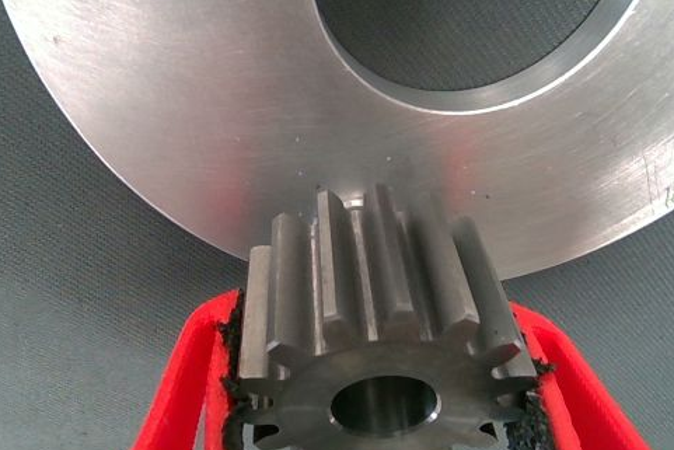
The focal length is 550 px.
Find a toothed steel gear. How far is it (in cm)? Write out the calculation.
Pixel: (386, 356)
Edges: (241, 344), (511, 314)
Span in pixels = √((511 − 241)² + (344 − 314)²) = 272 px
True span ≈ 3.7 cm
Depth = focal length × true span ÷ span in pixels = 550 × 3.7 ÷ 272 = 7.5 cm
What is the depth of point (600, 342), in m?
0.14
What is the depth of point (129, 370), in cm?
13.4
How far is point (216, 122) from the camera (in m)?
0.09
